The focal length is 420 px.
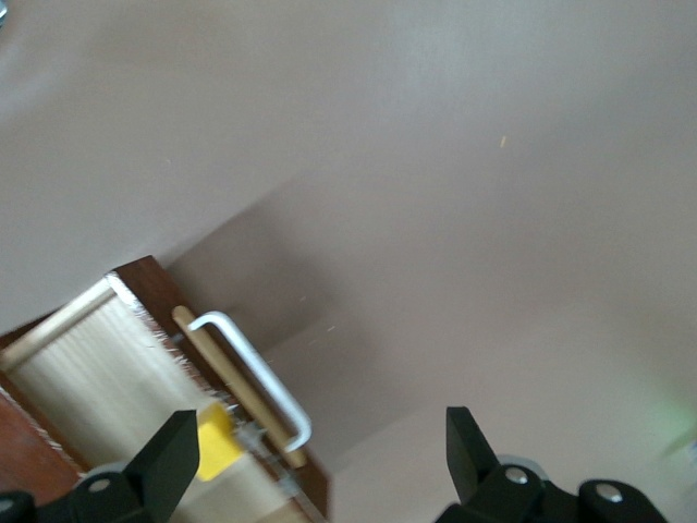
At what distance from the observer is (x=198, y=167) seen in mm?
511

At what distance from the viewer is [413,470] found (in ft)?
1.97

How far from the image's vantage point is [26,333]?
403 millimetres

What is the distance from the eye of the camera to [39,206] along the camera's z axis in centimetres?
52.5

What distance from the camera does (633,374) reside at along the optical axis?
561mm

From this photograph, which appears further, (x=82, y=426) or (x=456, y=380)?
(x=456, y=380)

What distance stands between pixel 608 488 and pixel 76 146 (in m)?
0.60

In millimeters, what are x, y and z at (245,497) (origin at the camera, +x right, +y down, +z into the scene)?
(-120, 266, 475)

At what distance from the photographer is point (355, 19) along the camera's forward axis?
471 millimetres

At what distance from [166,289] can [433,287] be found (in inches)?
12.38

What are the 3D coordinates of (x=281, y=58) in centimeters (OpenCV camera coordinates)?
(-8.0, -23.6, 48.2)

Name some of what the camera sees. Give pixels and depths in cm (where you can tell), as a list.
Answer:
- drawer (98, 372): 44.2 cm
- handle (257, 372)
- block (215, 445): 40.7 cm

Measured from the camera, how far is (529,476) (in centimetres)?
10.3

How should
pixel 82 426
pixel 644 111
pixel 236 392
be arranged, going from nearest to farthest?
pixel 236 392 < pixel 82 426 < pixel 644 111

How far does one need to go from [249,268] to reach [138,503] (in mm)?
456

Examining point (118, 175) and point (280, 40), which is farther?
point (118, 175)

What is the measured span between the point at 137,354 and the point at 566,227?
1.695 ft

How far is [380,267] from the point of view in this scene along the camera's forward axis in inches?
21.08
